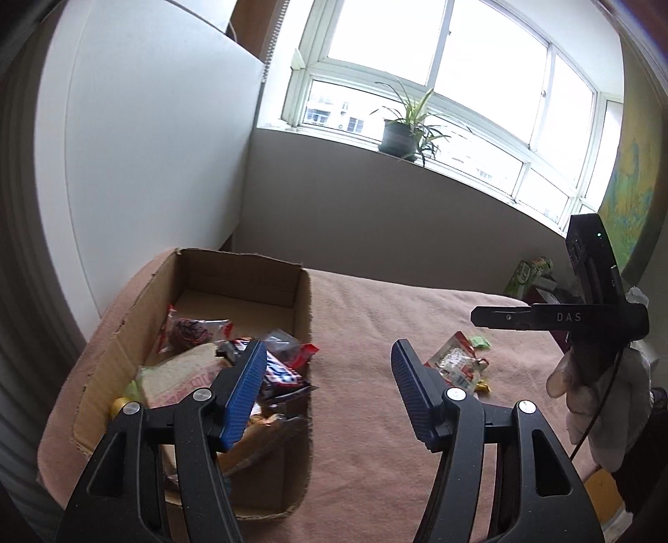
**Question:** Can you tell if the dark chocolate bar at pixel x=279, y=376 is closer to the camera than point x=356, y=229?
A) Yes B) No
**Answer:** A

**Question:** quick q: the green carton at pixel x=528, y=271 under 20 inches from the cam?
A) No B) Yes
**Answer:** A

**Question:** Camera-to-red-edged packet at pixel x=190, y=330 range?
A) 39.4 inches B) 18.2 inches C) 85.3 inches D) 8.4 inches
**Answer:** D

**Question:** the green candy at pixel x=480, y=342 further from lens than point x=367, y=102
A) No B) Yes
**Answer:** A

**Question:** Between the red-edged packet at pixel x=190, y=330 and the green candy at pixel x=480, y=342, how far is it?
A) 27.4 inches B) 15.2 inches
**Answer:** B

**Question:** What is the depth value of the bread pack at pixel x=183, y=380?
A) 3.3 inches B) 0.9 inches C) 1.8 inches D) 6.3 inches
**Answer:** D

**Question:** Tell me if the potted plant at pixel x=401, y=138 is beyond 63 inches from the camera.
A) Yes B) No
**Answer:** B

